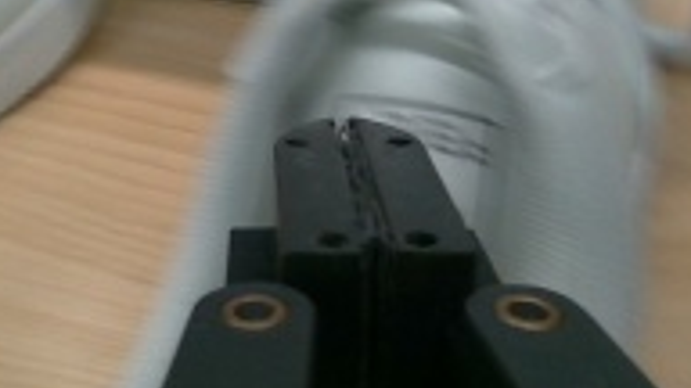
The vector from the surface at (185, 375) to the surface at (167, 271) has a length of 192 mm.
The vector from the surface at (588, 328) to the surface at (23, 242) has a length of 235 mm.
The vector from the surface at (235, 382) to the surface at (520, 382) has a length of 22 mm.
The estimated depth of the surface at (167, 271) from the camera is 249 mm.
